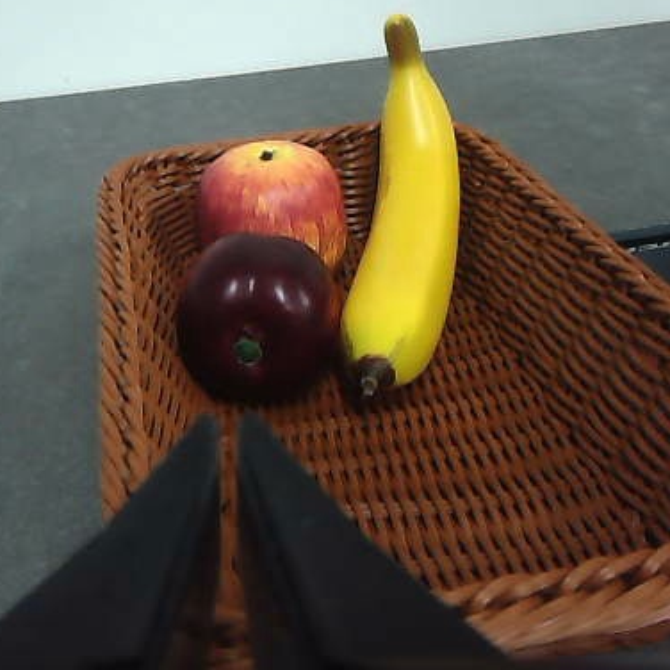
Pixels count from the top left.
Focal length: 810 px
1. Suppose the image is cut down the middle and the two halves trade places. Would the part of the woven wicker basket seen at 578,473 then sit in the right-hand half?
no
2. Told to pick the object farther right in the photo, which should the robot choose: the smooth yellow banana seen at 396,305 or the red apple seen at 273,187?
the smooth yellow banana
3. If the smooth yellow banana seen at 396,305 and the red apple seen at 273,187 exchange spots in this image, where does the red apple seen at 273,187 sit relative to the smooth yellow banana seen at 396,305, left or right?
right
